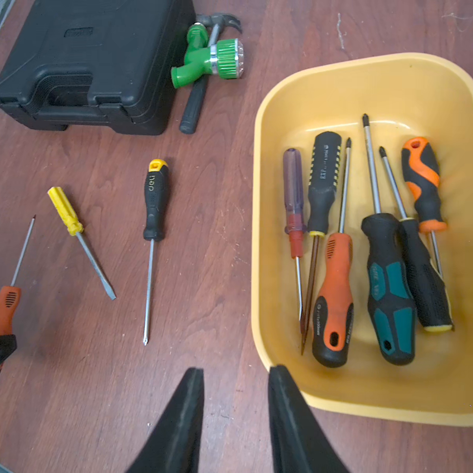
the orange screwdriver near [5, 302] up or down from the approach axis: down
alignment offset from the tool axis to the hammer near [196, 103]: 55 millimeters left / 75 millimeters up
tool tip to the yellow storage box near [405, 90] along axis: 196 millimeters
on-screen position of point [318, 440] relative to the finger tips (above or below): below
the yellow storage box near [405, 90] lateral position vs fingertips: 143 millimeters right
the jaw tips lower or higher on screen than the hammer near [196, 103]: lower
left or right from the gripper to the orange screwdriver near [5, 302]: left
